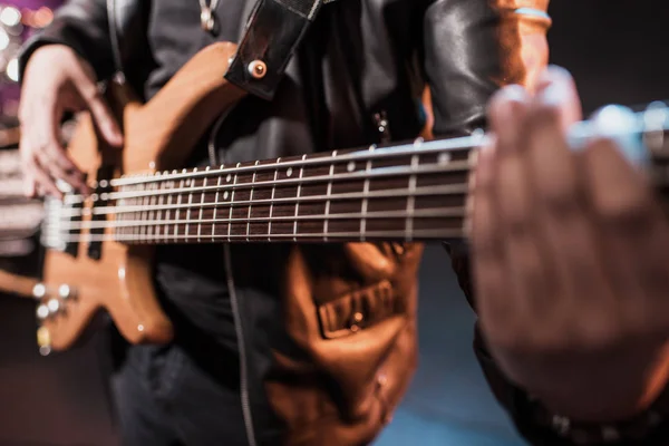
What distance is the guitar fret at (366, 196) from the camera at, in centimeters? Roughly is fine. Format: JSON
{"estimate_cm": 37}

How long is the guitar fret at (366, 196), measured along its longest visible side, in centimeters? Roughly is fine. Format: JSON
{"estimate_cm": 6}

